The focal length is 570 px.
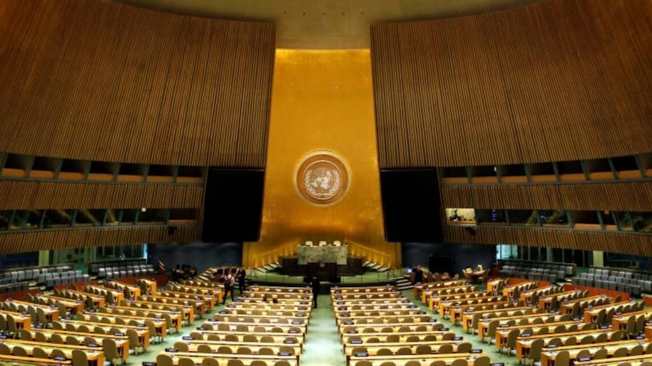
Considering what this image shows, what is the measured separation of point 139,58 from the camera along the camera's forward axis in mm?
21023

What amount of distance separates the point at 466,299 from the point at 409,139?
8.17 m

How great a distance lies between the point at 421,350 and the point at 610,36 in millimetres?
11794

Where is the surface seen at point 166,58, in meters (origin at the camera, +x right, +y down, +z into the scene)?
(-6.03, -4.71, 21.75)

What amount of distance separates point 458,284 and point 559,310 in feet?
18.9

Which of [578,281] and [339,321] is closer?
[339,321]

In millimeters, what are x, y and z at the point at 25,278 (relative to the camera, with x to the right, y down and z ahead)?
(-11098, 3537, 21317)

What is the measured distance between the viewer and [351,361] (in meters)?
10.4

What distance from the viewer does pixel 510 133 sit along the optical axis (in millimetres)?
21780

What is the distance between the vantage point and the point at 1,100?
16819 mm

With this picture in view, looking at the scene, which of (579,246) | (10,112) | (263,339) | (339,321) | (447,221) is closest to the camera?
(263,339)

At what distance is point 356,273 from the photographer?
24889 mm

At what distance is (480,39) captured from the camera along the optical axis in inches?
843

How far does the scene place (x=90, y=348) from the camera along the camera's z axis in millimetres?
10775

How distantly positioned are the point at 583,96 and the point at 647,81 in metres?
2.86

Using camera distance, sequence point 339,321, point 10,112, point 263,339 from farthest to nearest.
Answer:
point 10,112
point 339,321
point 263,339

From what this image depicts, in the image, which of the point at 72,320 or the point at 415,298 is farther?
the point at 415,298

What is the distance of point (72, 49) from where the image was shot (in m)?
18.8

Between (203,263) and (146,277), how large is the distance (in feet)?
12.4

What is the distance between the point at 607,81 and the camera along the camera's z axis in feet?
58.0

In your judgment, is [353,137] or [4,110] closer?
[4,110]

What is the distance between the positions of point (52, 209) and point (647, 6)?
19.9 metres

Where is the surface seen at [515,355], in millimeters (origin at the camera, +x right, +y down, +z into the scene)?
(4176, 3789, 12640)
